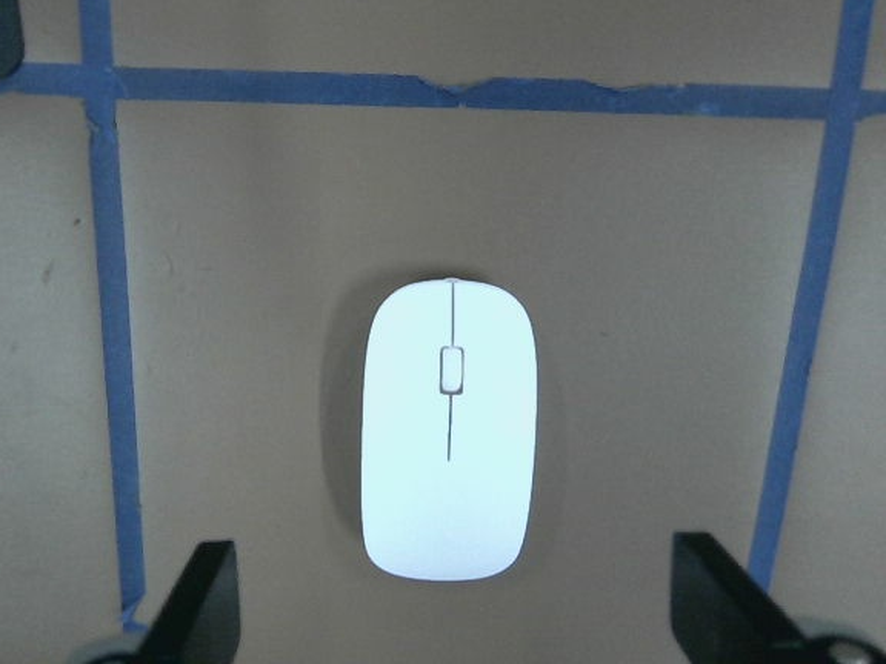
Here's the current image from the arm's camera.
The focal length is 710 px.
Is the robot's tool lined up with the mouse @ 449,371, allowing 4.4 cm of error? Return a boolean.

true

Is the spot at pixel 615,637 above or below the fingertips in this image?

below

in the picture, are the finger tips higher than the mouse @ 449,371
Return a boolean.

false

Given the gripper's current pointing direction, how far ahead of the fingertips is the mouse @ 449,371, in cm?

about 7.5 cm

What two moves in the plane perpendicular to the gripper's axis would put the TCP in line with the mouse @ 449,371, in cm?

right by 0.5 cm; up by 2.7 cm

